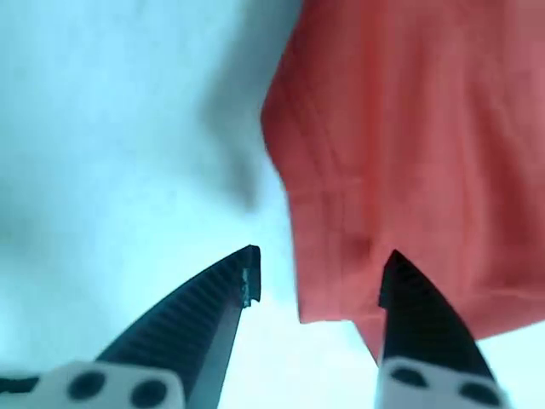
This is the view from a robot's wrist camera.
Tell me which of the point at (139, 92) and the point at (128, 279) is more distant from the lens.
the point at (128, 279)

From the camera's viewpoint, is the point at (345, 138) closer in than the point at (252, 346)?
yes

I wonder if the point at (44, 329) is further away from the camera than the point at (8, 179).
yes

